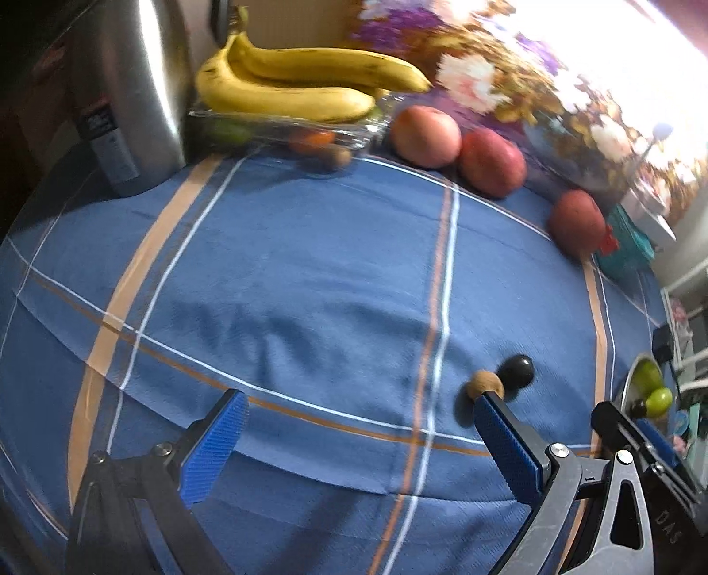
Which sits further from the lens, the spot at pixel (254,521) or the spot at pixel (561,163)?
the spot at pixel (561,163)

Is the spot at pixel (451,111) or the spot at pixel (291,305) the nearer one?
the spot at pixel (291,305)

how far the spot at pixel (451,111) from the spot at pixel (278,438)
about 35.5 cm

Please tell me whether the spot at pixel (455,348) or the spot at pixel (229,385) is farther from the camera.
the spot at pixel (455,348)

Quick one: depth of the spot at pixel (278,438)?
about 13.8 cm

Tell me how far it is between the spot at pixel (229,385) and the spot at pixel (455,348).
about 14.9 cm

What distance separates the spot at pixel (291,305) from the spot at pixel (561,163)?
about 36.7 cm

